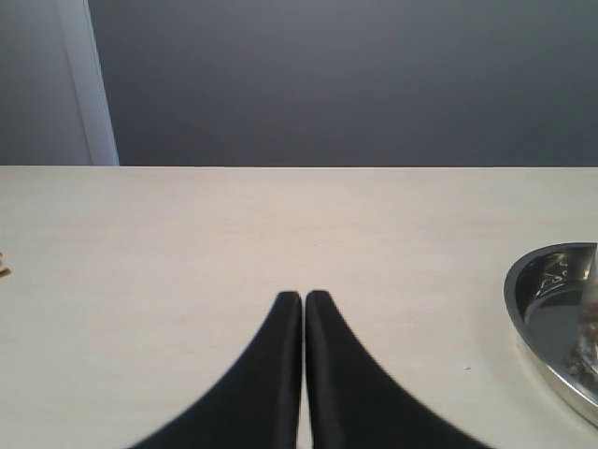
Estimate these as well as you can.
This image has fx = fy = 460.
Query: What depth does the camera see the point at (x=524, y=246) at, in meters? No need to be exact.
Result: 0.52
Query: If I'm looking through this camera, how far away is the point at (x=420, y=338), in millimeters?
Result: 394
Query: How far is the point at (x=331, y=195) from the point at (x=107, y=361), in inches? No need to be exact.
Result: 14
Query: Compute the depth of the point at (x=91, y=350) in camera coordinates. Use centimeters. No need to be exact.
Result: 38
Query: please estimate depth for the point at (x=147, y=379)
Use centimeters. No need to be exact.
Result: 35
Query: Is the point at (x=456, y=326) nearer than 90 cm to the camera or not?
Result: yes
